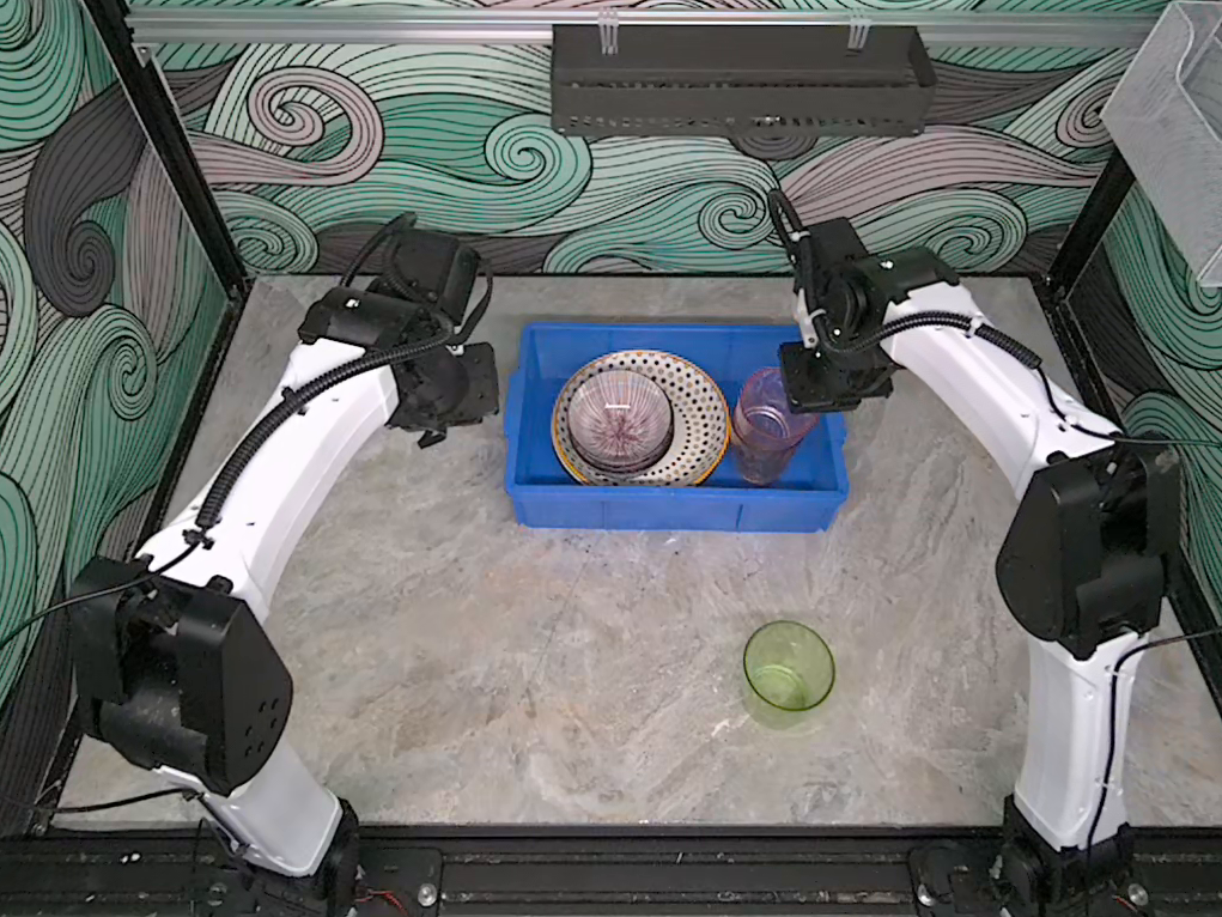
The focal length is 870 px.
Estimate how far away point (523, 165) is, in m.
1.14
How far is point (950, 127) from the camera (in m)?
1.07
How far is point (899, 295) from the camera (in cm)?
65.8
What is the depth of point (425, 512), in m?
1.00
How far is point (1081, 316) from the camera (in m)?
1.25
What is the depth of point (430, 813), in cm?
79.7
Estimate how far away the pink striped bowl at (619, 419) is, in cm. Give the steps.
Opposite edges: (583, 455), (655, 383)
Actual span ≈ 11.3 cm
Span in the image = sqrt((655 - 583)^2 + (455 - 383)^2) = 102 px
Distance = focal length * actual span / span in the image = 870 * 11.3 / 102 = 96.4 cm
